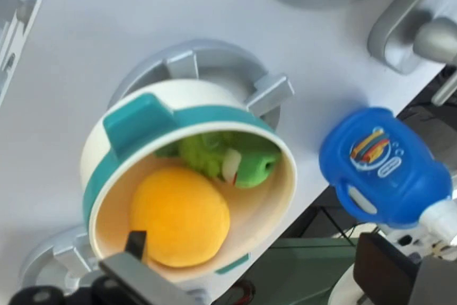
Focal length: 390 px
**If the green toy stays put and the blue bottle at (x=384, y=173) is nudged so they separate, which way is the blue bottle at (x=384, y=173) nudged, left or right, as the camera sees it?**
right

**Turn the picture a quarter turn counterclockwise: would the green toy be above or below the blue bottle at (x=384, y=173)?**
below

